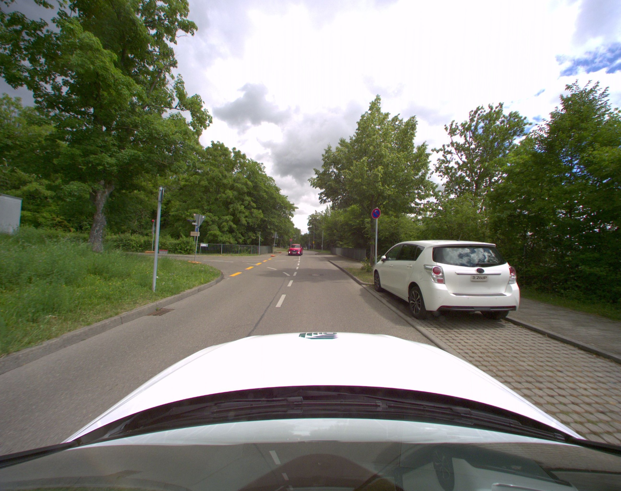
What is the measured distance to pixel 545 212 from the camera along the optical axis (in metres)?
7.68

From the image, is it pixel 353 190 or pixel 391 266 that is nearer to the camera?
pixel 391 266

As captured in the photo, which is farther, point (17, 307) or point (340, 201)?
point (340, 201)

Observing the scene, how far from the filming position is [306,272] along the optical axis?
1300 centimetres

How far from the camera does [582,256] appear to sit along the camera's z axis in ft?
19.8

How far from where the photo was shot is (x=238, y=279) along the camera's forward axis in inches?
400

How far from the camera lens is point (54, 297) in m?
4.04

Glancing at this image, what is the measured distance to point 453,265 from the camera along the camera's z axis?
4.31 m

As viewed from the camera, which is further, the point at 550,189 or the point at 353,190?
the point at 353,190

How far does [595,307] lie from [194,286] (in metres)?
10.5

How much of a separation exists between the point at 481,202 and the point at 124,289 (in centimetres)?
1351

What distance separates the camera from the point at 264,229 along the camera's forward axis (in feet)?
110

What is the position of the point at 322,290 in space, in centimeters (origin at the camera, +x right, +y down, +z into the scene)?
(25, 154, 777)

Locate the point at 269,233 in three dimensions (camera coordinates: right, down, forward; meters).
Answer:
(-7.63, -1.69, 39.00)

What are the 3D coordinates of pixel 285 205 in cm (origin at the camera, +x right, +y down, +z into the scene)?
(-448, -577, 3497)

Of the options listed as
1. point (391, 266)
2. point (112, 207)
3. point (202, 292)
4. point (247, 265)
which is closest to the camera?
point (391, 266)

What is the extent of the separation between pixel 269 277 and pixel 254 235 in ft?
75.1

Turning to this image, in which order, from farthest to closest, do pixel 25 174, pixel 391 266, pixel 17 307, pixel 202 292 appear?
pixel 25 174
pixel 202 292
pixel 391 266
pixel 17 307

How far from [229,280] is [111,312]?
533 centimetres

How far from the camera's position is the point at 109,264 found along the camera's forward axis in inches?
278

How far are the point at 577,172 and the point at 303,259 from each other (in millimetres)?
19688

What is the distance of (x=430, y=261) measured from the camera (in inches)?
177

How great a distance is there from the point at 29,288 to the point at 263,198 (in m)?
30.2
